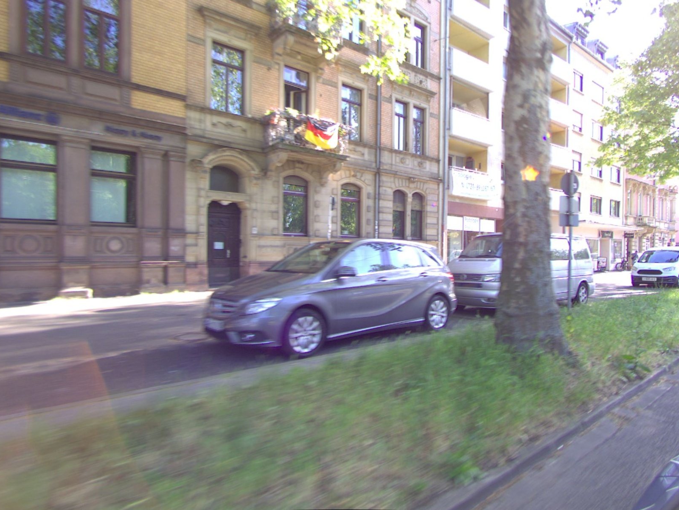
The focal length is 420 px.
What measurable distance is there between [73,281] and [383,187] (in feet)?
37.0

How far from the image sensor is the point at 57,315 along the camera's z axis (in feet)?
27.9

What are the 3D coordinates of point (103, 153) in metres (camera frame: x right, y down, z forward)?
(-6.51, -2.70, 11.70)

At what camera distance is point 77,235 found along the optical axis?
35.6 ft

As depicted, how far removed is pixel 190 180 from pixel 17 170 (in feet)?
13.5

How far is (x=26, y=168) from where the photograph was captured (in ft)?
34.9

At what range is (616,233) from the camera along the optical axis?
33877 mm

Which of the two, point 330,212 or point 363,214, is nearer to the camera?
point 330,212

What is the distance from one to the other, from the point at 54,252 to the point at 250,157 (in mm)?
5934

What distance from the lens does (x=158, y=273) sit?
12.1m

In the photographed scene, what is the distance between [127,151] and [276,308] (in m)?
9.06

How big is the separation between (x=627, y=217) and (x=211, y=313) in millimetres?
39689

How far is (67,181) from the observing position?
10707mm

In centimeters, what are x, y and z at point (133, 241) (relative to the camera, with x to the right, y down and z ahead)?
(-575, -36, 1186)

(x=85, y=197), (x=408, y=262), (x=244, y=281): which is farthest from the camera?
(x=85, y=197)

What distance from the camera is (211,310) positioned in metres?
5.66

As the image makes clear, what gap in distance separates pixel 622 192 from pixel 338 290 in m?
37.8

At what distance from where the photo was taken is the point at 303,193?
1537 centimetres

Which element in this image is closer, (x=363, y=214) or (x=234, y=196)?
(x=234, y=196)

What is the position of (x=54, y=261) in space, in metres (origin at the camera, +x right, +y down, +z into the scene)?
(-7.14, 0.15, 10.68)

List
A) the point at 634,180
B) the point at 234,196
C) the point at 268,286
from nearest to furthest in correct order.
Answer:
the point at 268,286 < the point at 234,196 < the point at 634,180

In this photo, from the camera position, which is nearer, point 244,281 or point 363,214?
point 244,281

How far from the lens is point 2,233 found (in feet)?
33.1
